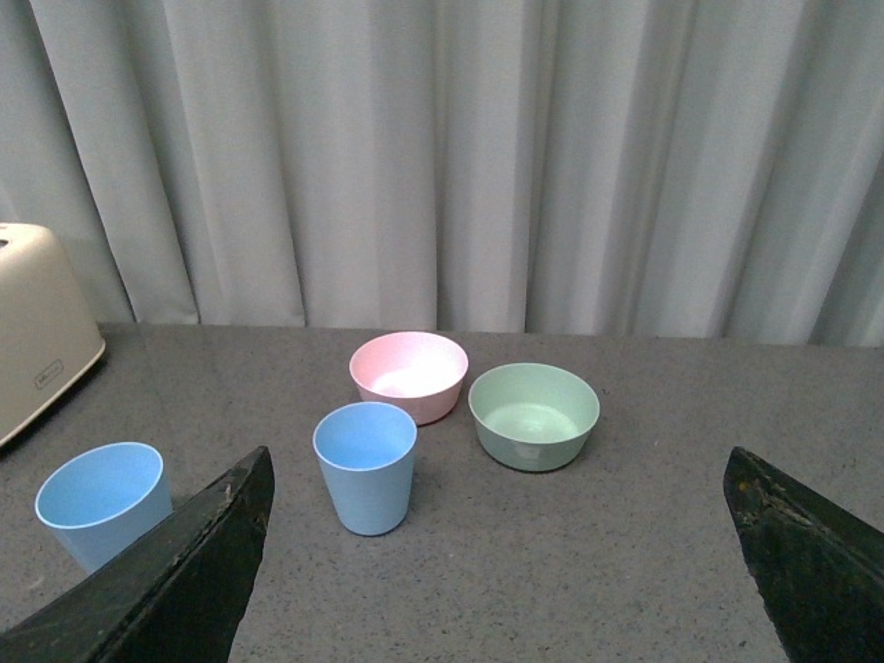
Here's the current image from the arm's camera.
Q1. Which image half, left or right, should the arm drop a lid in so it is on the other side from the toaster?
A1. right

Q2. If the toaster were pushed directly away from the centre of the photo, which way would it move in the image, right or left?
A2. left

